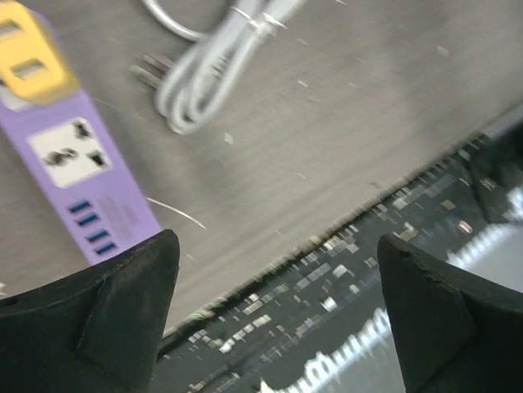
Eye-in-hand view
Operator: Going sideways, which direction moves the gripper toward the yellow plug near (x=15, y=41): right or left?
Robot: left
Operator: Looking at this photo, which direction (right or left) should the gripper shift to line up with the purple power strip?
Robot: left
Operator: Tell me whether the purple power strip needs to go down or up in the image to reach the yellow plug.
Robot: up
